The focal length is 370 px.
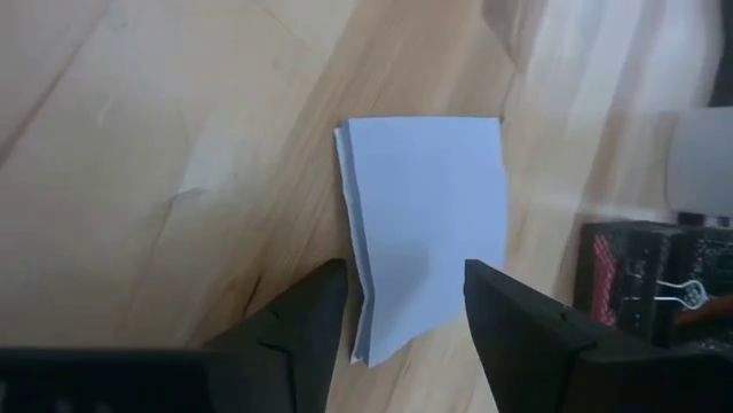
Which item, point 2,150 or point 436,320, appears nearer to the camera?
point 2,150

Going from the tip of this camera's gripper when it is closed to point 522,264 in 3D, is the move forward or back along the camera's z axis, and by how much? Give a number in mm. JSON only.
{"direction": "forward", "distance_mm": 34}

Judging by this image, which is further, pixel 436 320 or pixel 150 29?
pixel 436 320

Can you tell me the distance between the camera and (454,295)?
114 mm

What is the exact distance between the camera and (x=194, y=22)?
6.5 cm

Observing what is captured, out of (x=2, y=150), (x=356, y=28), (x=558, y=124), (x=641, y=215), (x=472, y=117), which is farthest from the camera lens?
(x=641, y=215)

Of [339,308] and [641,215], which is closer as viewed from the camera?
[339,308]

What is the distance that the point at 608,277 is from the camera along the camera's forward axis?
7.91 inches

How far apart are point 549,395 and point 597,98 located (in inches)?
5.77

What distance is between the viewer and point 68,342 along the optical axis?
0.062 metres

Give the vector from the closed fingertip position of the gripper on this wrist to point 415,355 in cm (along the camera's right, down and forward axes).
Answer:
(0.4, 2.5, 0.2)

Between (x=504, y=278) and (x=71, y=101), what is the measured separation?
9.3cm

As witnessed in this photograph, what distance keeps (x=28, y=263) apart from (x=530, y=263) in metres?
0.149

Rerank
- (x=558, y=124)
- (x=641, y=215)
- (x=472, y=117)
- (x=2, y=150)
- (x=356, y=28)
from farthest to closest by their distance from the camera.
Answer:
(x=641, y=215) > (x=558, y=124) > (x=472, y=117) > (x=356, y=28) > (x=2, y=150)

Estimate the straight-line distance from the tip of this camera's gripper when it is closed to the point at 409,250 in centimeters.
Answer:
1.2

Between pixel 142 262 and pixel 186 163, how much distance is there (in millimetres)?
19

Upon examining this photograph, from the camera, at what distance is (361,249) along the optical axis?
0.301ft

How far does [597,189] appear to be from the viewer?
6.97 inches

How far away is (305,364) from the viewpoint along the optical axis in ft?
0.221

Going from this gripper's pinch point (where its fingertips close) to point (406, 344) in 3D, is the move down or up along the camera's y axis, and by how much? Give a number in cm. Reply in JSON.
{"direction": "down", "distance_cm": 2.1}

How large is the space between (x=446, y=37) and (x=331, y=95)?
4.1cm

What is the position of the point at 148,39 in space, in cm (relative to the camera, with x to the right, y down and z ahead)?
(-3.7, -2.8, 6.1)

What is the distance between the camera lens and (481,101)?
113mm

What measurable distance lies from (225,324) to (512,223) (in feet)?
0.332

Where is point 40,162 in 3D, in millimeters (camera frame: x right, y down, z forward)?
(-49, -7, 55)

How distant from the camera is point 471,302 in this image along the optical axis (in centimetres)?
9.8

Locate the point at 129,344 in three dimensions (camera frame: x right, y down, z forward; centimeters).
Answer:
(-4.3, 2.5, 6.7)
